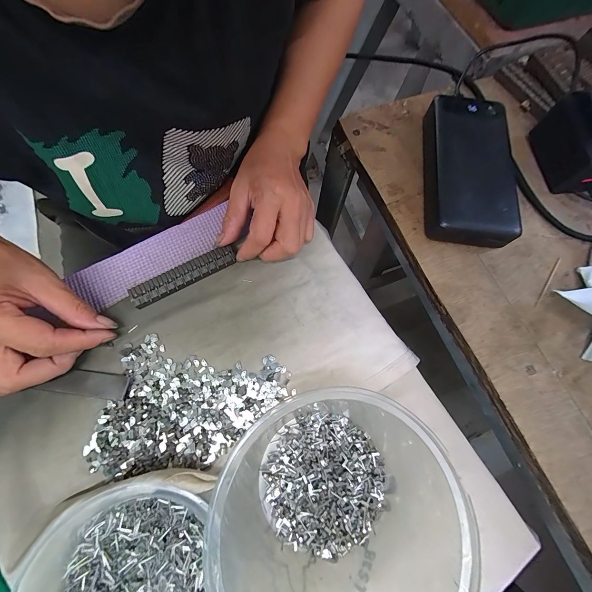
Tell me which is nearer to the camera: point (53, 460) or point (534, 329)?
point (53, 460)

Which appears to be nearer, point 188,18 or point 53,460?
point 188,18

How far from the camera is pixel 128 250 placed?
0.846 feet

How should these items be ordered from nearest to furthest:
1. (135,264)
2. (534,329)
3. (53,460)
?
1. (53,460)
2. (534,329)
3. (135,264)

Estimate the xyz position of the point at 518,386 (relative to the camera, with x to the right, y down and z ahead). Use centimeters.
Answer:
(17.3, 7.0, 20.7)

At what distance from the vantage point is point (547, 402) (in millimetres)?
205

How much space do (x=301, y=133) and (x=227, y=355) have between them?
227 mm

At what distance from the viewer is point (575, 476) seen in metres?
0.189

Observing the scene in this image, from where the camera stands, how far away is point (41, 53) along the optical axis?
153 millimetres

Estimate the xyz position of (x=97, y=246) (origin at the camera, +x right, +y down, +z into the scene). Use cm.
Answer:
(-27.7, -7.0, 37.4)

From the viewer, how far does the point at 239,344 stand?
23.4cm

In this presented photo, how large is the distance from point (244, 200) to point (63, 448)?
0.787 feet

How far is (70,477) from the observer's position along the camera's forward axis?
0.634ft

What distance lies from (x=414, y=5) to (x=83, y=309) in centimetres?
72.5

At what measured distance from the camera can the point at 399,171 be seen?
10.58 inches

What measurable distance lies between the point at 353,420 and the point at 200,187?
0.863 ft

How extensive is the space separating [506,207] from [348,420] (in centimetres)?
22.5

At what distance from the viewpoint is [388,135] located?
280 millimetres

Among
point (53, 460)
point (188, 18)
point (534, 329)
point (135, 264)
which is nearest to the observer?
point (188, 18)

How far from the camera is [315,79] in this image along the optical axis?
0.267 meters

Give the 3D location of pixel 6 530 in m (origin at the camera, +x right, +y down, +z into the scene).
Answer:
(-0.182, 0.148, 0.168)

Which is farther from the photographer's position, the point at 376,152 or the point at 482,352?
the point at 376,152

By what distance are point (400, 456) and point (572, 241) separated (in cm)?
24.4
